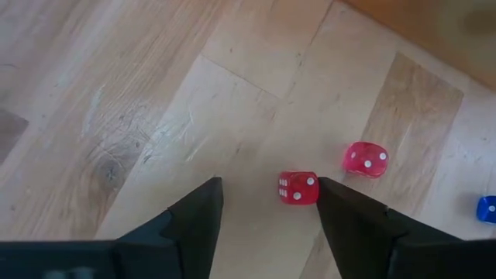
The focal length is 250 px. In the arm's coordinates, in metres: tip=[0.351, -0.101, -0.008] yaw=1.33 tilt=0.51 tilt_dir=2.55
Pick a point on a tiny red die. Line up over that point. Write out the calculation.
Tiny red die: pixel (298, 182)
Spot straight below the gripper: (270, 185)
Error right in the image ≈ 0.009 m
Error up in the image ≈ 0.001 m
Image right, in the arm's axes = (cos(yaw), sin(yaw)) = (cos(1.33), sin(1.33)) = (0.238, 0.971)
Image up, in the arm's axes = (-sin(yaw), cos(yaw)) = (-0.971, 0.238)
Move = error right × image right + error up × image up = 0.009 × (0.238, 0.971) + 0.001 × (-0.971, 0.238) = (0.001, 0.009) m
Goal = tip + move = (0.351, -0.101) + (0.001, 0.009) = (0.352, -0.092) m
Distance to move = √(0.001² + 0.009²) = 0.009 m
Lined up before the move (within 0.02 m)? 0.009 < 0.02, so yes
